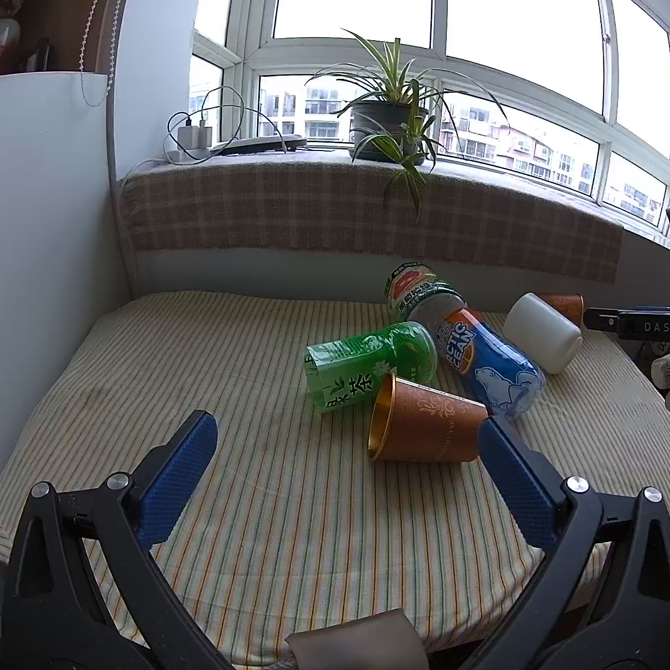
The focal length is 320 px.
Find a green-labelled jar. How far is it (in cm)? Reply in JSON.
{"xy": [344, 370], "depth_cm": 26.3}
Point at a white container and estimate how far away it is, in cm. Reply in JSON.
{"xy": [550, 340], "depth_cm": 33.2}
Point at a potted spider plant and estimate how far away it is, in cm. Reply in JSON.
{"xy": [393, 119], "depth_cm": 47.7}
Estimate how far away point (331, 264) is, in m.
0.488
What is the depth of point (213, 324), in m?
0.398
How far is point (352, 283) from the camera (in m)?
0.503
